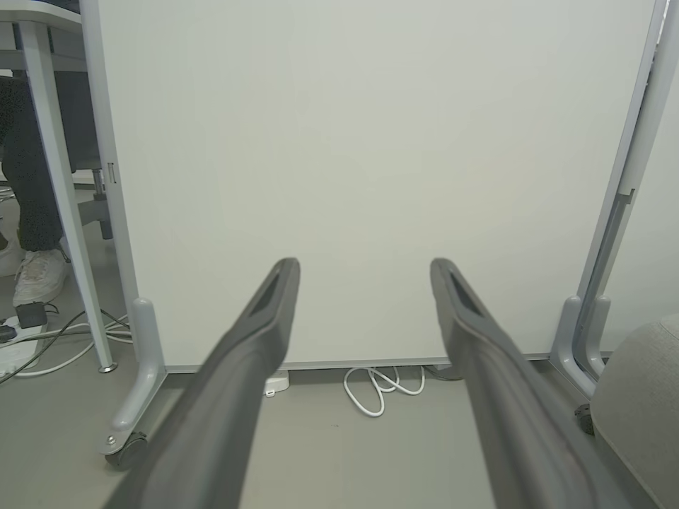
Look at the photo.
- Point (427, 429) further away than point (149, 43)? True or false?
- true
- Report the point-to-point distance between the desk leg near (61, 191) and point (149, 43). Report lengths in millimeters.
- 404 millimeters
- Please tell me the depth of the desk leg near (61, 191) as seen from the camera. Report lengths in millimeters.
- 772 millimeters
